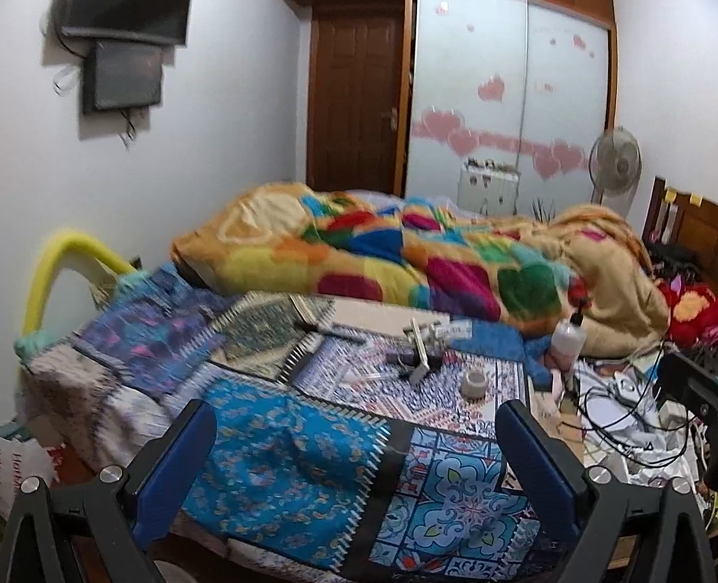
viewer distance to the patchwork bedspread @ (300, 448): 0.36 metres
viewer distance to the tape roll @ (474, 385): 0.42 metres
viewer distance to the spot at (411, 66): 1.91 metres
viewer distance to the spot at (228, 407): 0.40 metres
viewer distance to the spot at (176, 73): 1.23 metres
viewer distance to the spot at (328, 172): 2.94 metres
